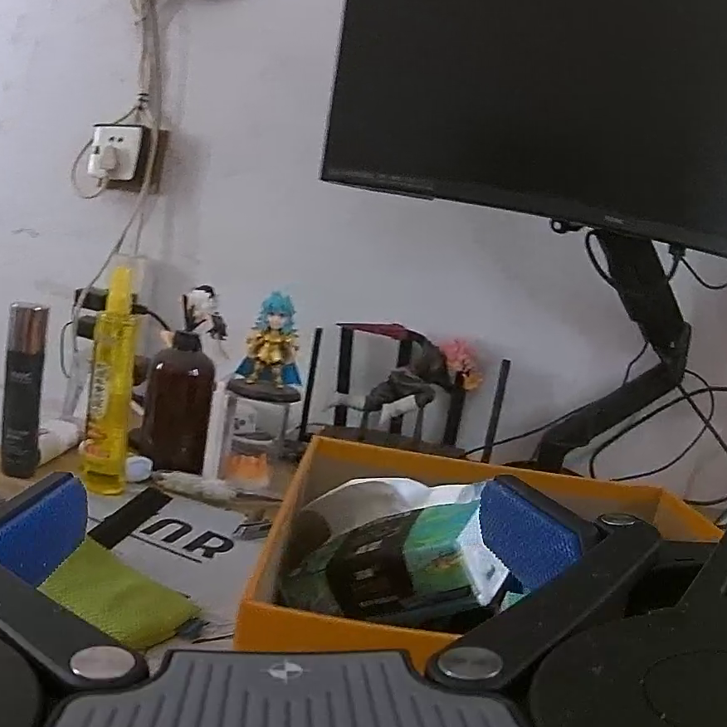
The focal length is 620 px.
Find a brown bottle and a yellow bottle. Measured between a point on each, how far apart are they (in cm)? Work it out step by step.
Brown bottle: pixel (178, 398), depth ≈ 63.8 cm
Yellow bottle: pixel (114, 334), depth ≈ 55.5 cm
Offset across the image ≈ 8.0 cm
Depth offset = 63.8 − 55.5 = 8.3 cm
Straight-line distance = √(offset across the image² + depth offset²) = √(8.0² + 8.3²) = 11.5 cm
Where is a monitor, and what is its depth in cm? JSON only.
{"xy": [533, 61], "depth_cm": 56.0}
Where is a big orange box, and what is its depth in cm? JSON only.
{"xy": [265, 626], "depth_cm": 21.3}
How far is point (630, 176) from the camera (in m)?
0.553
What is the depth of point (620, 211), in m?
0.559
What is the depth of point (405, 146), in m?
0.596
